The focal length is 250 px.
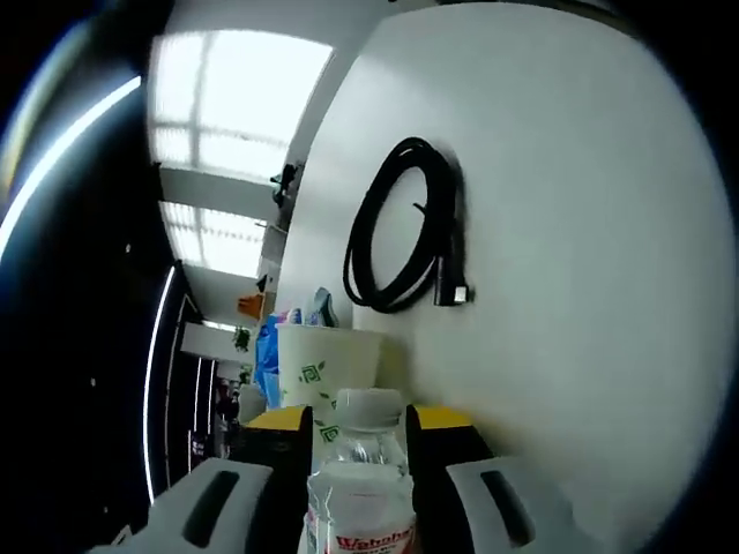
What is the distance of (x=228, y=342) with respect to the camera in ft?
14.581

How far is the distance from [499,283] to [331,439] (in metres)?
0.125

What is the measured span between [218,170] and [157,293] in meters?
2.565

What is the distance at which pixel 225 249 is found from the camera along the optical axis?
3.565 m

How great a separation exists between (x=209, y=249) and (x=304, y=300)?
4067 millimetres

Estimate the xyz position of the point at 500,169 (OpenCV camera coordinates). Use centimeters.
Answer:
(7.2, -6.5, 10.5)

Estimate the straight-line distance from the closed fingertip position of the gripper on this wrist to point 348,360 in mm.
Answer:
19

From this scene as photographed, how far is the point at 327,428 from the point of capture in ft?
0.415

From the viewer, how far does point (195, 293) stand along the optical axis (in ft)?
14.855

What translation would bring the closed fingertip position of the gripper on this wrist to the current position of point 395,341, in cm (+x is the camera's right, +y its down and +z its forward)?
(2.3, -1.6, 4.0)

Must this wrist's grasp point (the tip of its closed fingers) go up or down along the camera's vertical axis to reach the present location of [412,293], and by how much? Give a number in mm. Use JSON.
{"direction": "up", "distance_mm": 48}

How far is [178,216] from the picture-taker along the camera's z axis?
8.971 feet

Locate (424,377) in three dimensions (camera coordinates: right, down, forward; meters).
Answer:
(0.033, 0.050, 0.131)

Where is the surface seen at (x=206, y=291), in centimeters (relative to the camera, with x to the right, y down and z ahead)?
(-349.6, 2.2, 450.6)

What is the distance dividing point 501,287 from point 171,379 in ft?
17.646

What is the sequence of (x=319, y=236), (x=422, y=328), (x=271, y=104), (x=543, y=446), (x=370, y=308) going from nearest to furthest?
(x=543, y=446) → (x=422, y=328) → (x=370, y=308) → (x=319, y=236) → (x=271, y=104)

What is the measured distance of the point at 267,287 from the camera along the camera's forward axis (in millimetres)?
3199

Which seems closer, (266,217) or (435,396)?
(435,396)

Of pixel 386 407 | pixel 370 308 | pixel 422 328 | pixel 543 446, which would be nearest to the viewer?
pixel 543 446

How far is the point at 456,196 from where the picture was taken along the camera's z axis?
135 mm

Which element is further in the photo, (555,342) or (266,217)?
(266,217)

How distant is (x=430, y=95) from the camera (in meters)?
0.181

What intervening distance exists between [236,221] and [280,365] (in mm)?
3546

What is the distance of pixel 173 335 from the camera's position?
12.186ft

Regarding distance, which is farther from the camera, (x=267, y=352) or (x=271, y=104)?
(x=271, y=104)

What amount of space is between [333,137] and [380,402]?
2.428ft

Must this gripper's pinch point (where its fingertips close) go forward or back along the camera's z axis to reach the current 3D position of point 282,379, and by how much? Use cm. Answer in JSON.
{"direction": "forward", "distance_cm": 2.0}
